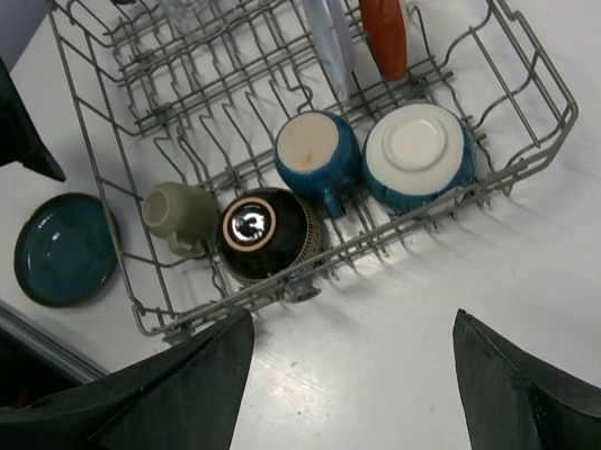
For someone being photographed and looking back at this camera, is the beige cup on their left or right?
Right.
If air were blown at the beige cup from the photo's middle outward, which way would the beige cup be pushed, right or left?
Left.
